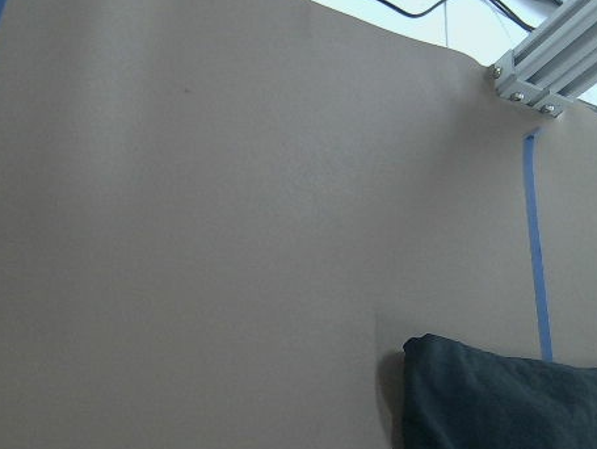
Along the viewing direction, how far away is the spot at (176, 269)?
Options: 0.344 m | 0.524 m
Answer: 0.344 m
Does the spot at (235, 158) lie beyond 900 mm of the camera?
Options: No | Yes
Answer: No
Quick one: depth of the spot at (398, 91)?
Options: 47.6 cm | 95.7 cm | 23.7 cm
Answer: 47.6 cm
